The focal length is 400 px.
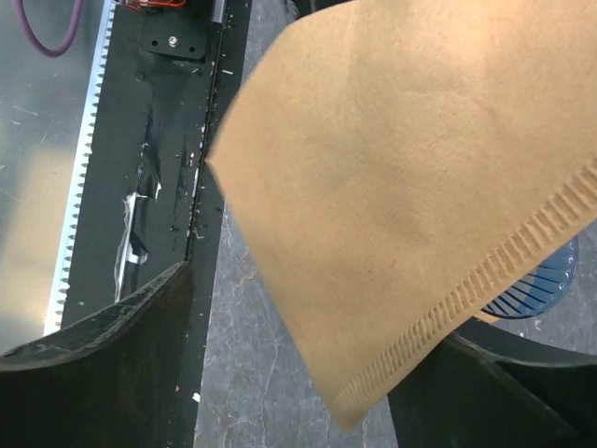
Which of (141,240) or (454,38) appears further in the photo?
(141,240)

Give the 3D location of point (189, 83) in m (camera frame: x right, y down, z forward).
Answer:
(-0.119, -0.154, 0.435)

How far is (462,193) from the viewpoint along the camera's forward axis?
0.262ft

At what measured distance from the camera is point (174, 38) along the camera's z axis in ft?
1.41

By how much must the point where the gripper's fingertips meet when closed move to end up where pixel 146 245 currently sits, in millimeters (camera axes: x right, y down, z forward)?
(-150, 5, 261)

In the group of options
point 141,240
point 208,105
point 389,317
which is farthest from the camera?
point 208,105

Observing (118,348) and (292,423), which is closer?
(118,348)

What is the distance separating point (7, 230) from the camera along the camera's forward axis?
392mm

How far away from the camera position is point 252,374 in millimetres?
416

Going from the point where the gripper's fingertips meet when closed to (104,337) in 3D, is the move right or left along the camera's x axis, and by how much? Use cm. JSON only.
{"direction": "left", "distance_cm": 3.3}

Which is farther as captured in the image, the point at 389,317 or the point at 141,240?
the point at 141,240

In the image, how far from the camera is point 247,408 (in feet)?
1.35

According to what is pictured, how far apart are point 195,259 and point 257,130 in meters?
0.33

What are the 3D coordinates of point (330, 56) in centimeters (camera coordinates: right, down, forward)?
(0.8, -4.1, 10.0)

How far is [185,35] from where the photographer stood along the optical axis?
43.3cm

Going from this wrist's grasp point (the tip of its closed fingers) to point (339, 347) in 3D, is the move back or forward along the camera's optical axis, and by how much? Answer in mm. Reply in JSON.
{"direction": "back", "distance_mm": 44}

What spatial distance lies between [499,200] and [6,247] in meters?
0.46

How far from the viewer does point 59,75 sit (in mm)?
415

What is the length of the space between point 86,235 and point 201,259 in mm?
118

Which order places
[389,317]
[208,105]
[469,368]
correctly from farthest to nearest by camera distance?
[208,105]
[389,317]
[469,368]

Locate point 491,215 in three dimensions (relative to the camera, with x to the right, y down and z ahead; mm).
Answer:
(36, -2, 76)

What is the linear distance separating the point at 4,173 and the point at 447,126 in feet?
1.50

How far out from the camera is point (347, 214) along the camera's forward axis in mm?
100

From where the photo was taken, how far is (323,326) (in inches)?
4.27

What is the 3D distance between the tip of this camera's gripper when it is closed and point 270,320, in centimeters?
28.9

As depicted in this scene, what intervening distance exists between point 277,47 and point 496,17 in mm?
56

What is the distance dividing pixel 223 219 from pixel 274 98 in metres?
0.33
